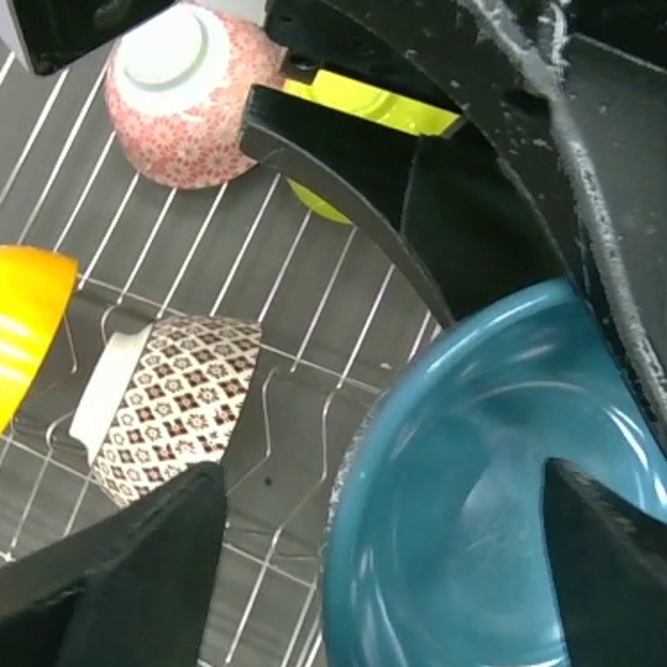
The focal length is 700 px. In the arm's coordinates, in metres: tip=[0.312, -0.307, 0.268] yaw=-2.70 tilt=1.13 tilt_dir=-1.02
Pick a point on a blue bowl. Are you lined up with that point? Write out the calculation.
Blue bowl: pixel (447, 664)
Going straight down, the gripper lands at: (380, 477)
Offset right in the picture ≈ 0.011 m
Offset up in the picture ≈ -0.040 m
Picture right, in the arm's axes = (cos(yaw), sin(yaw)) = (cos(-2.70), sin(-2.70)) = (-0.904, -0.427)
Picture up, in the arm's axes = (-sin(yaw), cos(yaw)) = (0.427, -0.904)
Move = offset right * picture right + offset up * picture up = 0.011 * (-0.904, -0.427) + (-0.040) * (0.427, -0.904) = (-0.027, 0.031) m
Target = tip + move = (0.312, -0.307) + (-0.027, 0.031) = (0.285, -0.276) m
Length of the move = sqrt((-0.027)^2 + 0.031^2) = 0.041 m
Lined up (within 0.02 m)? 0.041 >= 0.02, so no
